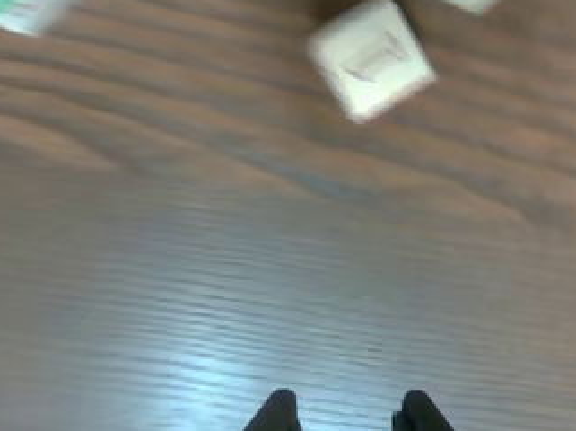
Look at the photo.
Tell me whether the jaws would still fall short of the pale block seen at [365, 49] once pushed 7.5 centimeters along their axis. yep
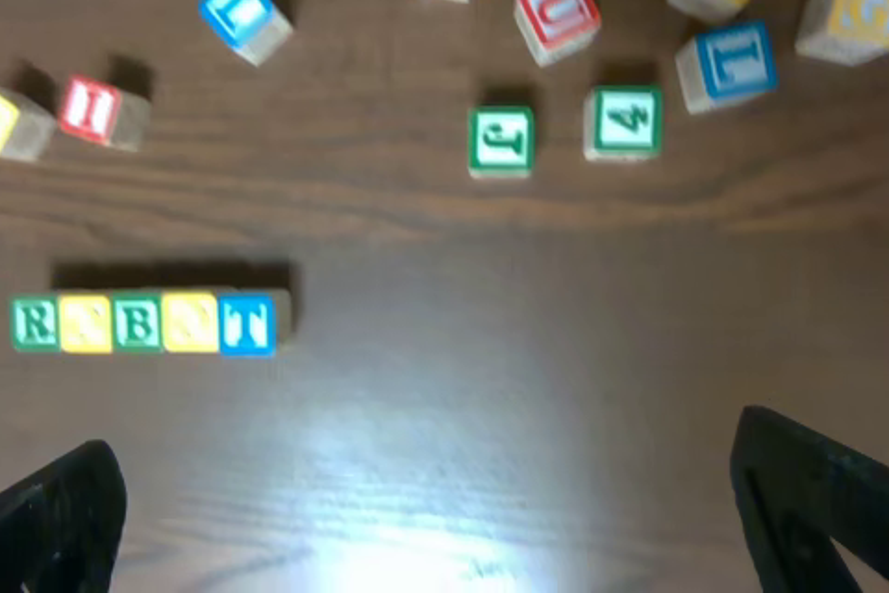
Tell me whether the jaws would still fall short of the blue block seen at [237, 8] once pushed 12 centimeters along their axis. yep
